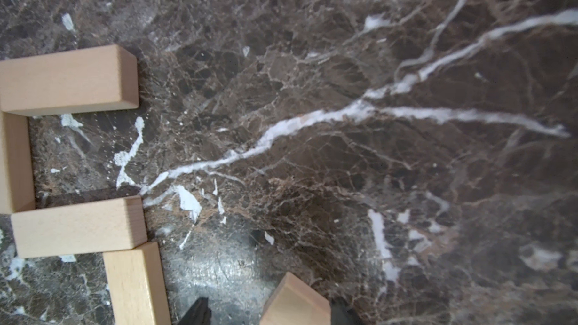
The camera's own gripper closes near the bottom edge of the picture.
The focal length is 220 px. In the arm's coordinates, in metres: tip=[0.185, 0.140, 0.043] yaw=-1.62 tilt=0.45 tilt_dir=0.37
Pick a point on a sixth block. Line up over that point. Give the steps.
Sixth block: pixel (300, 314)
Where the gripper would land: (278, 283)
Gap right in the picture ~ 0.012 m
Gap up in the picture ~ -0.013 m
Picture right, in the arm's axes = (cos(yaw), sin(yaw)) = (cos(-1.62), sin(-1.62)) = (-0.049, -0.999)
Picture up, in the arm's axes = (-sin(yaw), cos(yaw)) = (0.999, -0.049)
Move = gap right * picture right + gap up * picture up = 0.012 * (-0.049, -0.999) + (-0.013) * (0.999, -0.049) = (-0.014, -0.011) m
Target = tip + move = (0.185, 0.140) + (-0.014, -0.011) = (0.171, 0.129) m
Distance to move = sqrt((-0.014)**2 + (-0.011)**2) = 0.018 m
Lined up before the move (within 0.02 m)? 0.018 < 0.02, so yes
